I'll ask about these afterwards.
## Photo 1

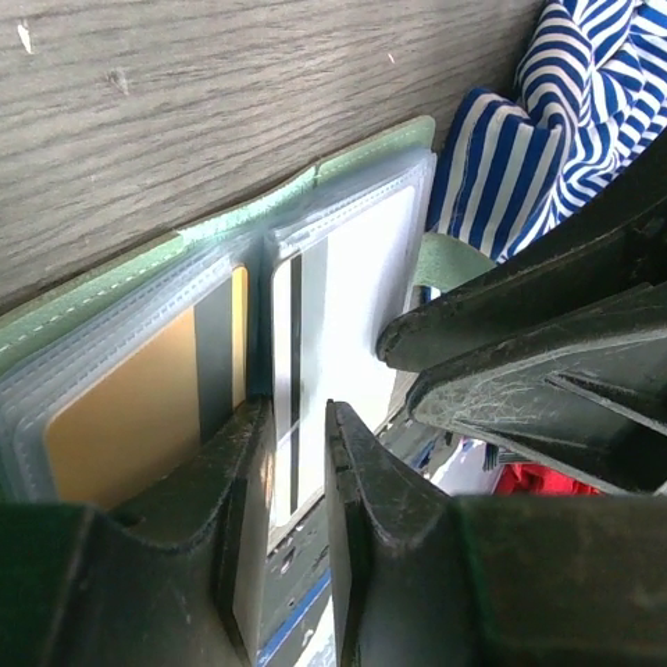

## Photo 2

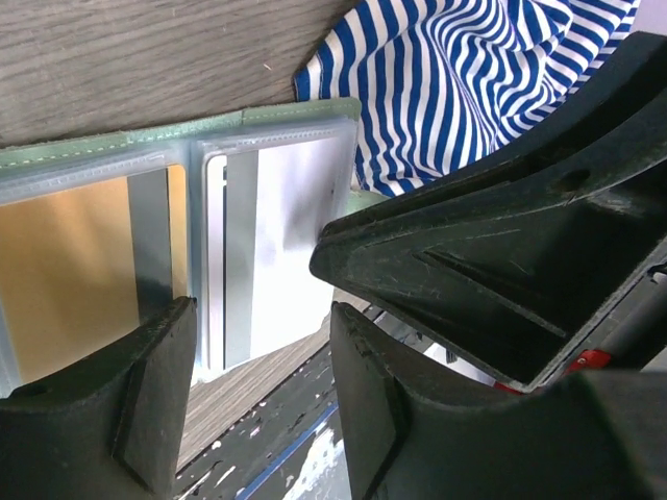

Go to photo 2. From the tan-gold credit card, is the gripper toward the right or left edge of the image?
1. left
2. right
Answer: 2.
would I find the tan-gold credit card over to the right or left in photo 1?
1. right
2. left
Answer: 2.
